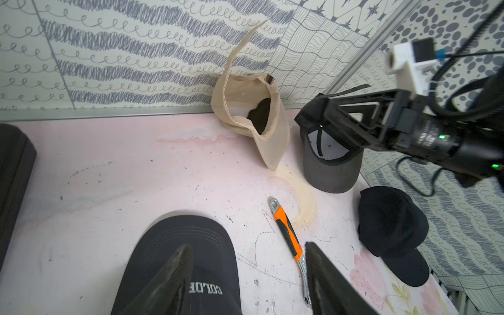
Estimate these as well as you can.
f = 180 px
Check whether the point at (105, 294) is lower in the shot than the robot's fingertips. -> yes
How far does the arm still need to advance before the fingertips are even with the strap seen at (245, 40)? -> 366 mm
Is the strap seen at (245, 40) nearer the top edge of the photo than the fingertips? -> yes
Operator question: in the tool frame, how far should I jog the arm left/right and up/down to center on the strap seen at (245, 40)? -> 5 mm to the left, 119 mm up
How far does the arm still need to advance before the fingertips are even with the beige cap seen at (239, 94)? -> 415 mm
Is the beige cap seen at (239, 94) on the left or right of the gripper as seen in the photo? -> left
